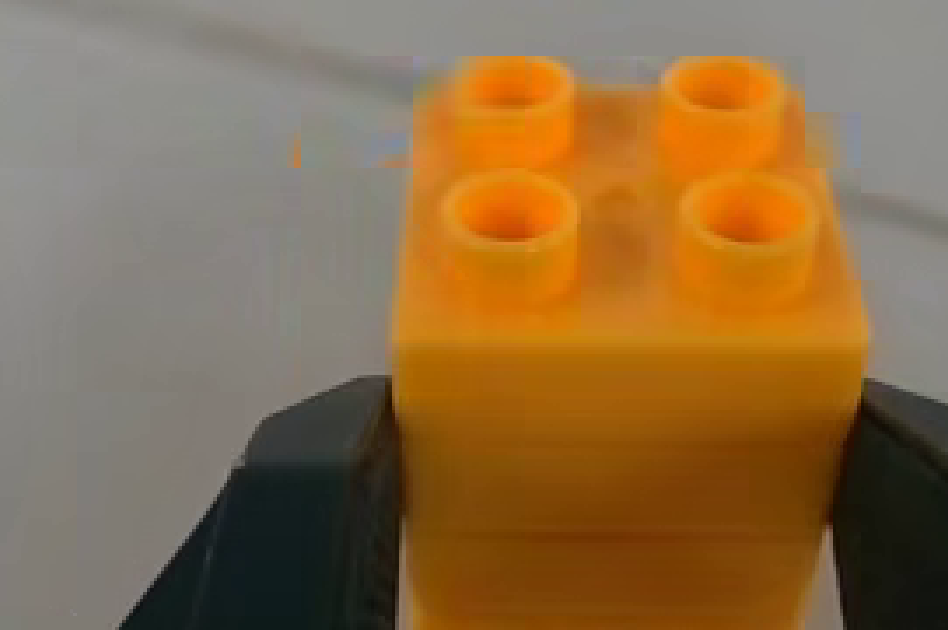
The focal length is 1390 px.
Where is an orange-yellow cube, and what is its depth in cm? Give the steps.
Pixel: (631, 358)
Endpoints: (393, 371), (862, 371)
Size in pixels = 862 - 393 = 469 px
Real size ~ 3.0 cm
Distance from the camera = focal length * real size / size in pixels = 1390 * 3.0 / 469 = 8.9 cm
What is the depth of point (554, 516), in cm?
9.7
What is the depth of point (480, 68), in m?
0.10
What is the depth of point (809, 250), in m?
0.09
